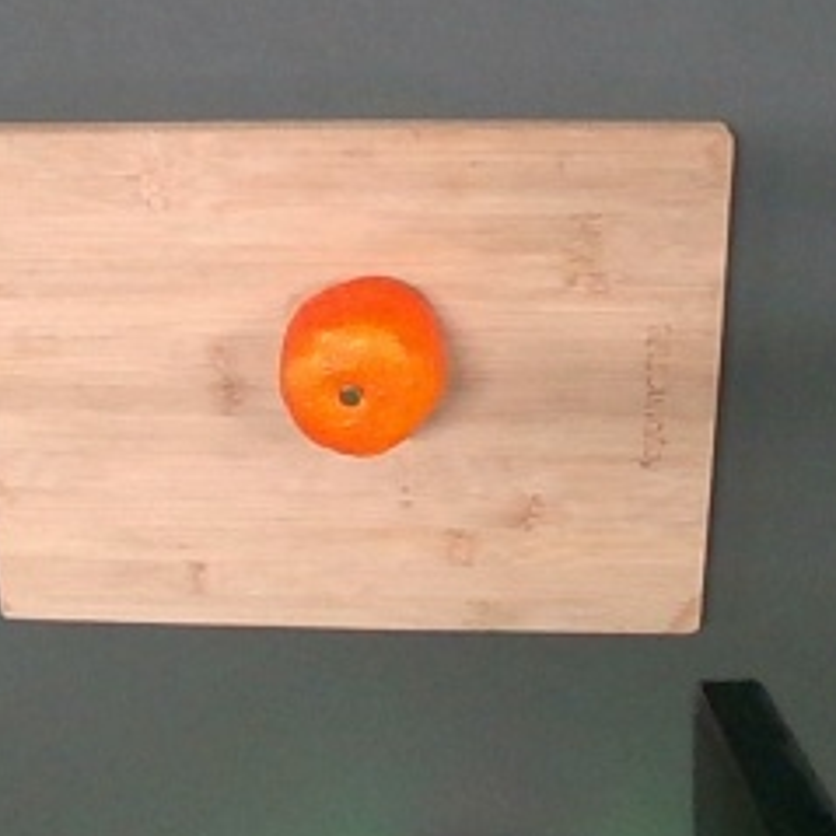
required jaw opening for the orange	6.6cm
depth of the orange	53.1cm
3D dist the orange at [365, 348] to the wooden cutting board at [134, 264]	11.8cm
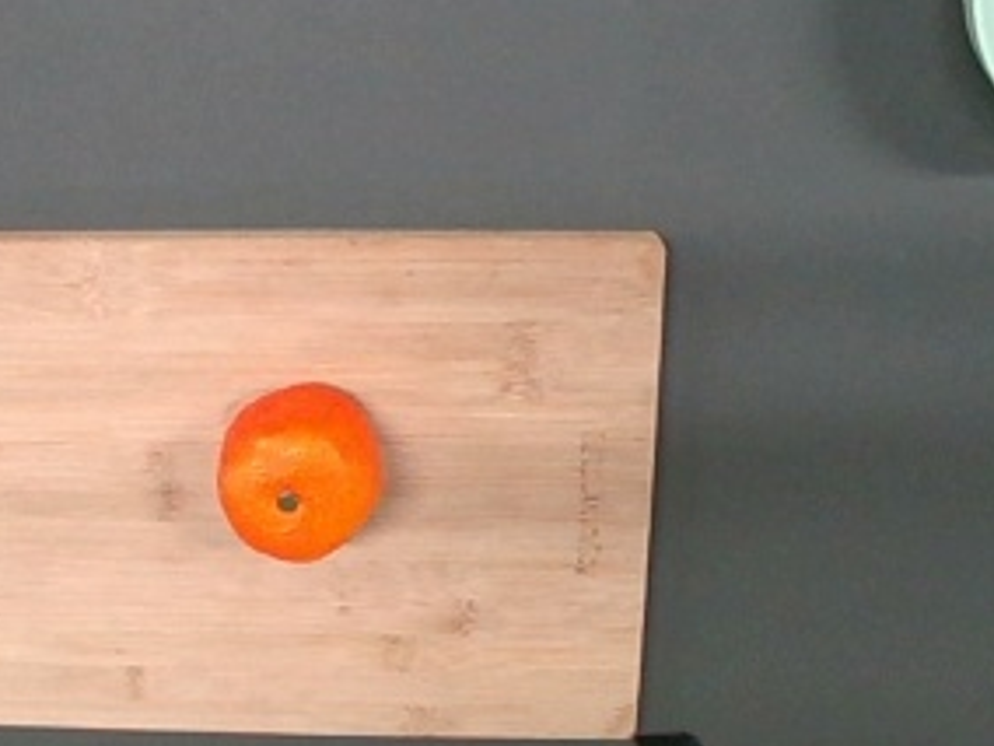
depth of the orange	53.6cm
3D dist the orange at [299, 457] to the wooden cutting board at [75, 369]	11.7cm
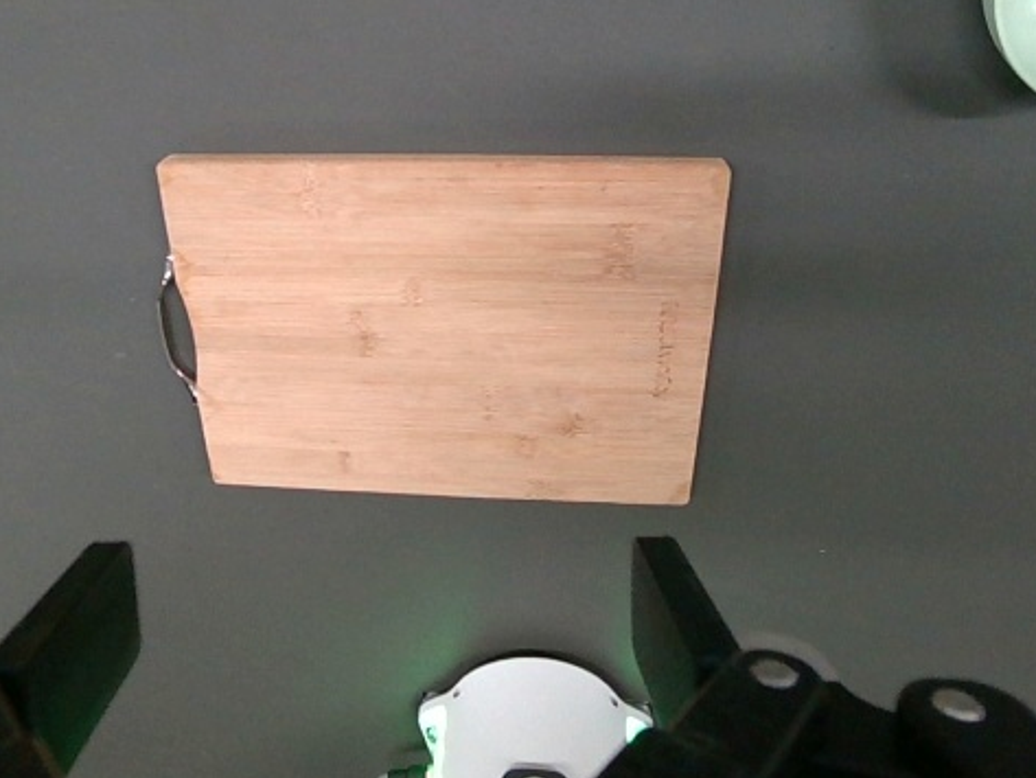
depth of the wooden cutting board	52.7cm
